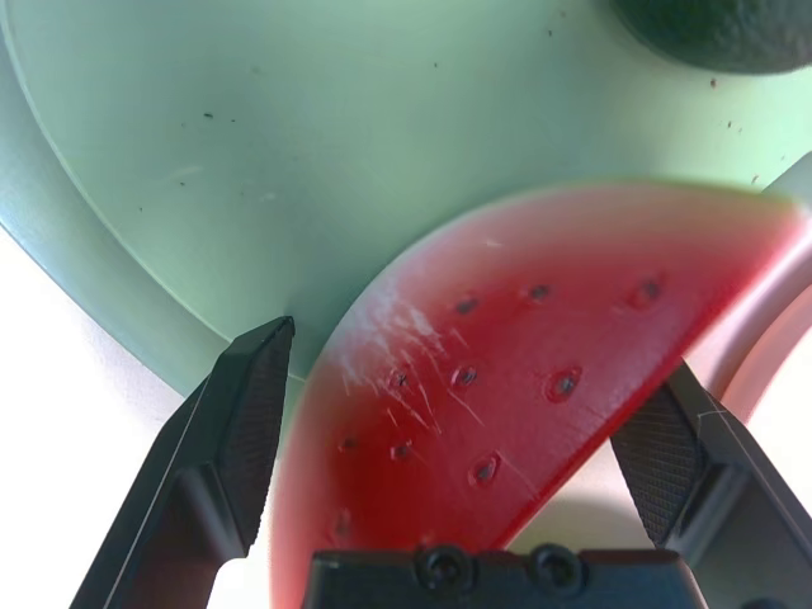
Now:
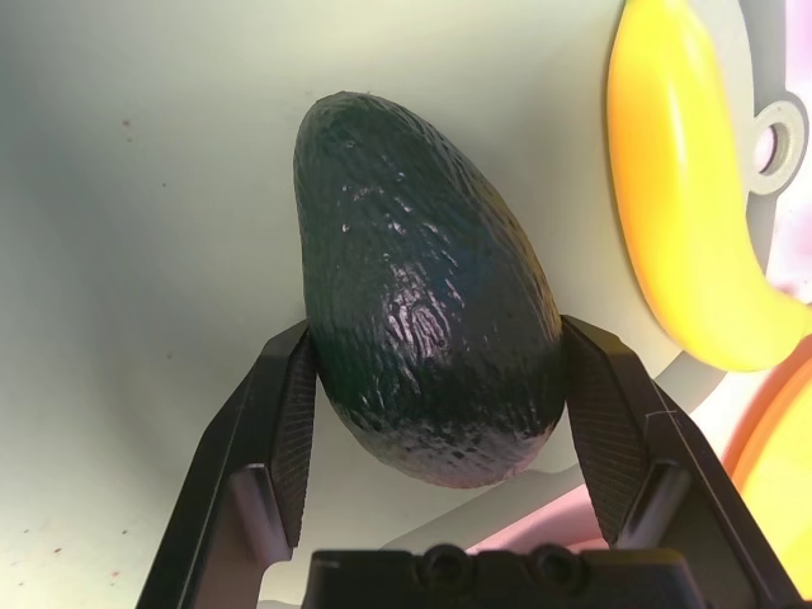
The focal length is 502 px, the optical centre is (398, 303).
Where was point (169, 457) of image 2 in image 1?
[468, 191]
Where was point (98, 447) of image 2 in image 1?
[405, 189]
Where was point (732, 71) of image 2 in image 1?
out of view
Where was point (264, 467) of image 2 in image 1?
on the gripper
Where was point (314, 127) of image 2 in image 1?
out of view
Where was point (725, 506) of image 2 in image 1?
on the gripper
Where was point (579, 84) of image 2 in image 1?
out of view
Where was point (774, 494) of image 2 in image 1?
out of view
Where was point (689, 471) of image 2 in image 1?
on the gripper
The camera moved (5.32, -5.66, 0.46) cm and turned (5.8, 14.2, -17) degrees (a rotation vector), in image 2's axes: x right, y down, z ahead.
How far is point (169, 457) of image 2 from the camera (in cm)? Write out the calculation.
Same point in image 1: (468, 191)
Lens distortion: small
Corrected for the turn = (468, 191) rotated by (-5.8, -14.2, 17) degrees = (366, 250)
Shift in y = 250 - 457 = -207 px
Pixels from centre = 250 - 303 = -53 px
Depth = (focal length · move down - pixels from centre · move ahead) / shift = (502 · (-5.66) - (-53) · 0.46) / (-207) = (-2841.32 - (-24.38)) / (-207) = -2816.94 / (-207) = 13.6 cm
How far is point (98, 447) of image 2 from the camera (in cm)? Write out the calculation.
Same point in image 1: (405, 189)
Lens distortion: small
Corrected for the turn = (405, 189) rotated by (-5.8, -14.2, 17) degrees = (307, 228)
Shift in y = 228 - 447 = -219 px
Pixels from centre = 228 - 303 = -75 px
Depth = (focal length · move down - pixels from centre · move ahead) / shift = (502 · (-5.66) - (-75) · 0.46) / (-219) = (-2841.32 - (-34.5)) / (-219) = -2806.82 / (-219) = 12.8 cm
